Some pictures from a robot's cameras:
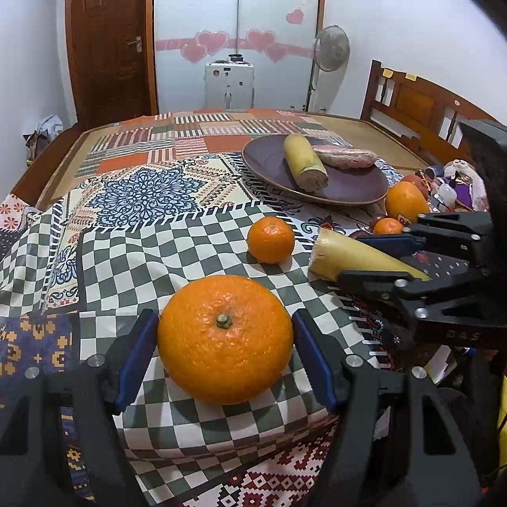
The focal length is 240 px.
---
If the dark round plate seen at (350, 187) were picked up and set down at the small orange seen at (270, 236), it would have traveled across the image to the left.
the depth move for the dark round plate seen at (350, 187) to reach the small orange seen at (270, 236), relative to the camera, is closer
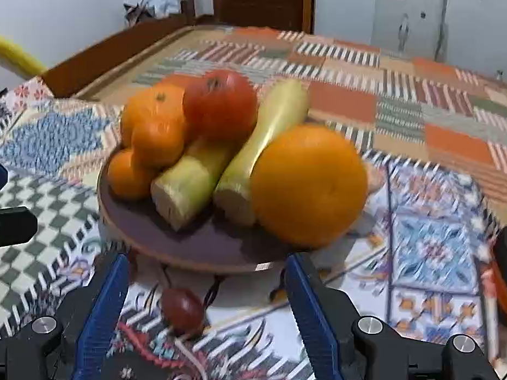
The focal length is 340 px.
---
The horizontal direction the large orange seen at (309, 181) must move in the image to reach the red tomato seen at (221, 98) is left.
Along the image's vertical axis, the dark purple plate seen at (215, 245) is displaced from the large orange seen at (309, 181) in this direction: down.
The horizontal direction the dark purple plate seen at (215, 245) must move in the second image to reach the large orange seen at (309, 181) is right.
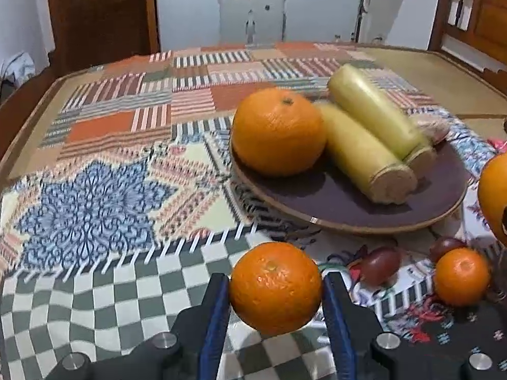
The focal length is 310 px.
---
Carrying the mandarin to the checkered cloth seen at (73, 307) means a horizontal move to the left in the frame.
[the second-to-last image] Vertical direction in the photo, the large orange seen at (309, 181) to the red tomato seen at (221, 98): up.
